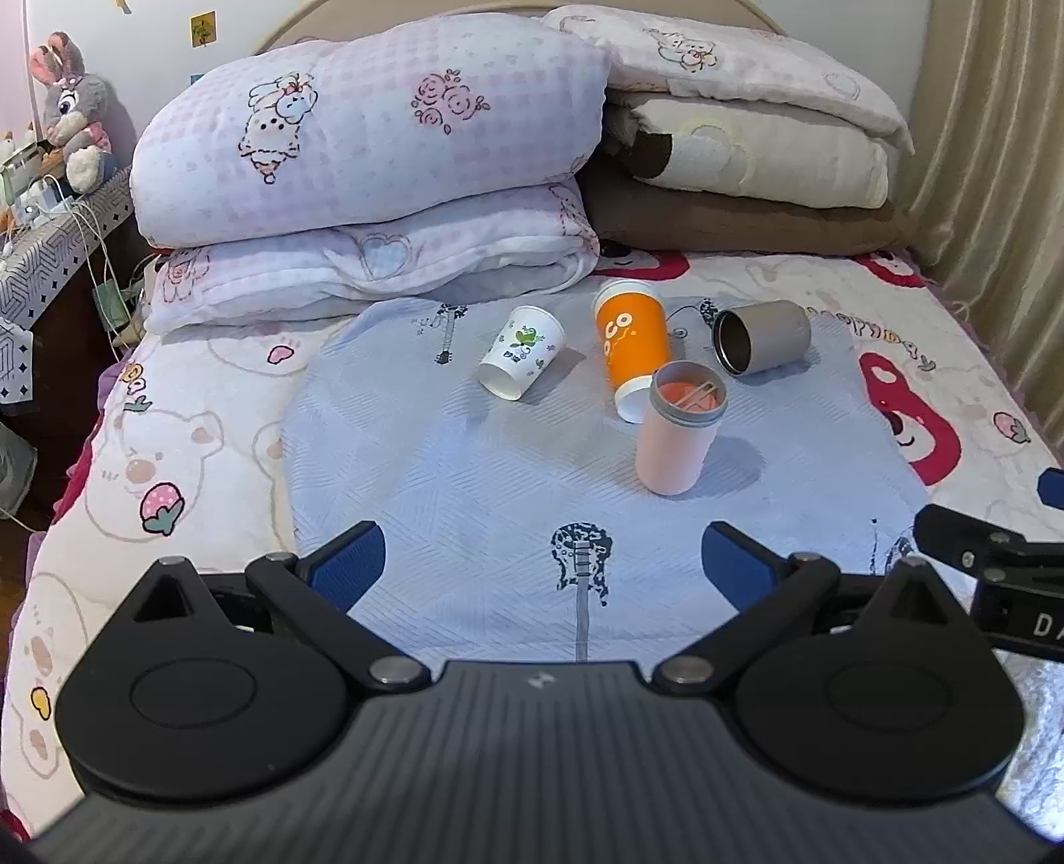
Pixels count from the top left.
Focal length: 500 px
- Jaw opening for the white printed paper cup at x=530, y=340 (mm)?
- Roughly 58 mm
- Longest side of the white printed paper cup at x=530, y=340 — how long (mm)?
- Roughly 100 mm
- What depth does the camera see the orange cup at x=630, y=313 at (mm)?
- Roughly 494 mm
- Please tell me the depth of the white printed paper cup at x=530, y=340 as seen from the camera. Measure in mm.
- Roughly 493 mm
